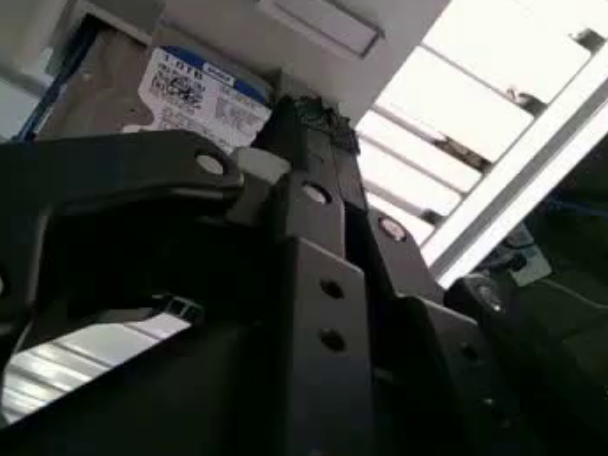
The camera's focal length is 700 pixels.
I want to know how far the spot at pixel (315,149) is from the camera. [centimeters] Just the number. 14.6
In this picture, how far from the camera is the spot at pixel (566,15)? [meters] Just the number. 0.325
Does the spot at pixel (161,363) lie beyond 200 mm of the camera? No.
